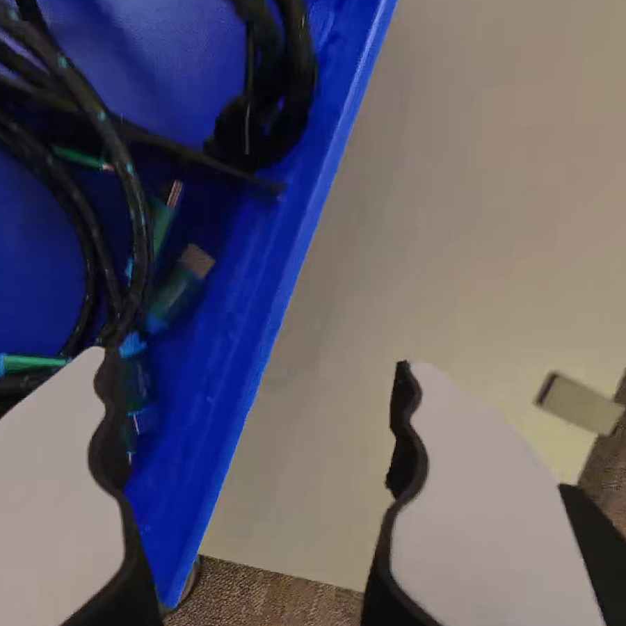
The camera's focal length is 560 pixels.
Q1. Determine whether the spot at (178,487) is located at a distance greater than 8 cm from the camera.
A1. yes

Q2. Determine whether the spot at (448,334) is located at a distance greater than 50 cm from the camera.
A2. no

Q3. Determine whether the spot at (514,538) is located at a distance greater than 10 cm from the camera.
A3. no

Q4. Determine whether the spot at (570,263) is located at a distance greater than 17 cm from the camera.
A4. yes

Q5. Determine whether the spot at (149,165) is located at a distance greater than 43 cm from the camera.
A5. no

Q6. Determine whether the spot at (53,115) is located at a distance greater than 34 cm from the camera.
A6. no

